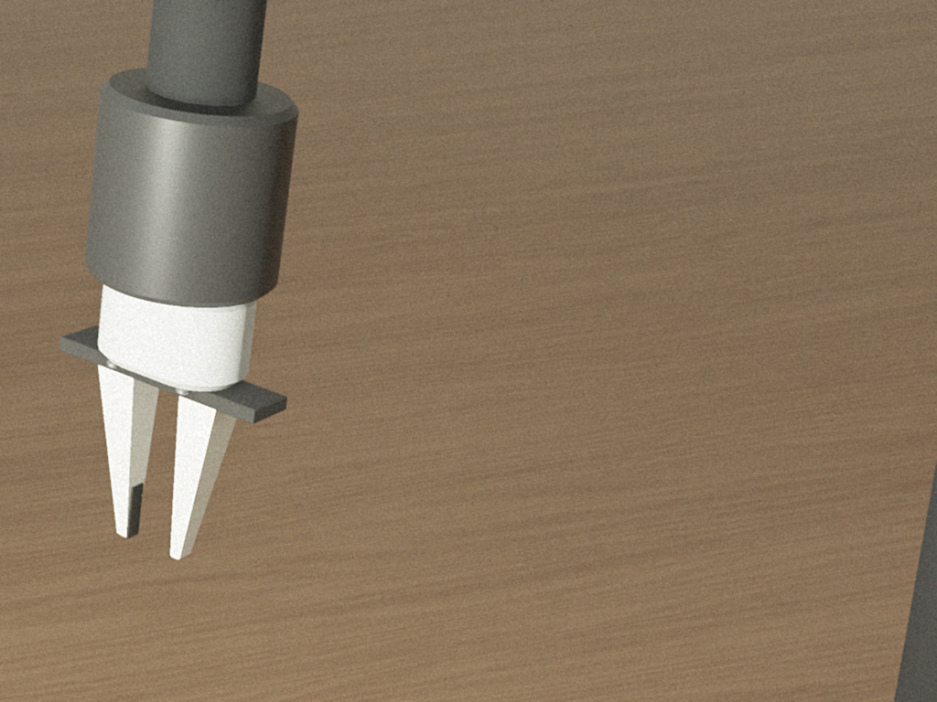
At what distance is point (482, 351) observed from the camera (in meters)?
1.590

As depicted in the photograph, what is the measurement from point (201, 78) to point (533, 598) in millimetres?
611

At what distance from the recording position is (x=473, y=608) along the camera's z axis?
128.3 centimetres

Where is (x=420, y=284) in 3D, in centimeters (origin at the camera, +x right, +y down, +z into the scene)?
(-3.9, -5.4, 169.6)

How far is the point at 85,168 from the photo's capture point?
192.7 centimetres

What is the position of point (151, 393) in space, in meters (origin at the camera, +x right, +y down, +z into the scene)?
(-0.126, 0.017, 0.826)

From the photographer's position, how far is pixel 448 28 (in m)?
2.273

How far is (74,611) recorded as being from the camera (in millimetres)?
1286

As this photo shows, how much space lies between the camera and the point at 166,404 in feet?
4.989

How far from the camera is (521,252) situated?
1.750 m

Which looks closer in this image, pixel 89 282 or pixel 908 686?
pixel 908 686

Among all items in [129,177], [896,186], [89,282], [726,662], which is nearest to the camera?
[129,177]

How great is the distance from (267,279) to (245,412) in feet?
0.168

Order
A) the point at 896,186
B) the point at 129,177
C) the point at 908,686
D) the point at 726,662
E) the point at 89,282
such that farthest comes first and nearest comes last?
1. the point at 896,186
2. the point at 89,282
3. the point at 726,662
4. the point at 908,686
5. the point at 129,177

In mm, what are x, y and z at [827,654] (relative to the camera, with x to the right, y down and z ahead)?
(213, 180, 1237)

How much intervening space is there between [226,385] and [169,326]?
32 mm

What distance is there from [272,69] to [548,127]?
332mm

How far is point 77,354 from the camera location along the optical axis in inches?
32.36

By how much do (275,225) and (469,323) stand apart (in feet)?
2.816

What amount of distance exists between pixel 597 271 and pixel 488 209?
0.158m

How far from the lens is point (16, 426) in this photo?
1494 millimetres

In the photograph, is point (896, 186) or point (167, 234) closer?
point (167, 234)

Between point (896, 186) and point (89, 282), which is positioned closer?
point (89, 282)
